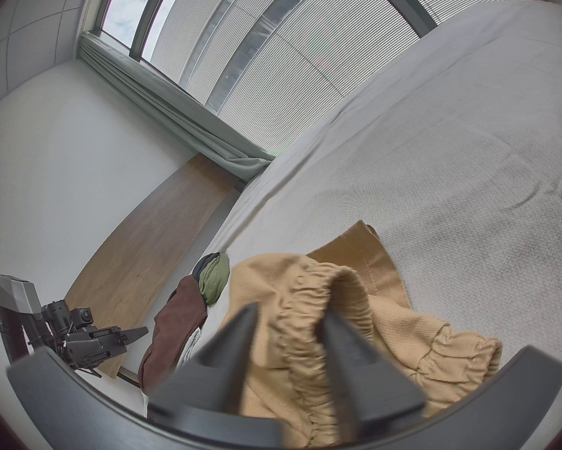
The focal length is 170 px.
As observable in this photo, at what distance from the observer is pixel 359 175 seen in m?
0.22

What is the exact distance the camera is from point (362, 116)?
0.35 meters

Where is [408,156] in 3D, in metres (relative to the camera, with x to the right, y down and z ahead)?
(0.144, -0.075, 0.160)

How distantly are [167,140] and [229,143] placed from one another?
52.2cm

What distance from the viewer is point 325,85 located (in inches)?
32.61

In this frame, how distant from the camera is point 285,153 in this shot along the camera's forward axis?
3.102 ft

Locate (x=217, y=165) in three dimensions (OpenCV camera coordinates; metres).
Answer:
(-0.503, -0.466, 1.295)

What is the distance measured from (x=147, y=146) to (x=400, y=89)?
4.758ft

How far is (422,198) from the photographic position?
0.12 m

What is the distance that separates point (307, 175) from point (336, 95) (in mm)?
827

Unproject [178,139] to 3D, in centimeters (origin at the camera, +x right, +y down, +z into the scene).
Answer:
(-81.5, -65.7, 117.1)

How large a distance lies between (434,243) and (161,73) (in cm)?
179.1

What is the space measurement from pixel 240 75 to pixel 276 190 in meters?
0.98

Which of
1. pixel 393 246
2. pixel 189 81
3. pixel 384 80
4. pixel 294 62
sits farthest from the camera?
pixel 189 81

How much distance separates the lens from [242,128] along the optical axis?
3.657 ft

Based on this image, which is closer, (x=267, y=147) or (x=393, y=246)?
(x=393, y=246)

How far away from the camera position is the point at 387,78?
37.9 cm

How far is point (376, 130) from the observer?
0.25 meters

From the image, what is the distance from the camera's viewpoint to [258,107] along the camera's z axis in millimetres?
998

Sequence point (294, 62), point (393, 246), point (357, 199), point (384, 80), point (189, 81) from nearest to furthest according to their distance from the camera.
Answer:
1. point (393, 246)
2. point (357, 199)
3. point (384, 80)
4. point (294, 62)
5. point (189, 81)

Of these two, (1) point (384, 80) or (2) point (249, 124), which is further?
(2) point (249, 124)

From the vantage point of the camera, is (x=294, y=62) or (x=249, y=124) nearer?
(x=294, y=62)

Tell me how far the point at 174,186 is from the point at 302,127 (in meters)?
0.92
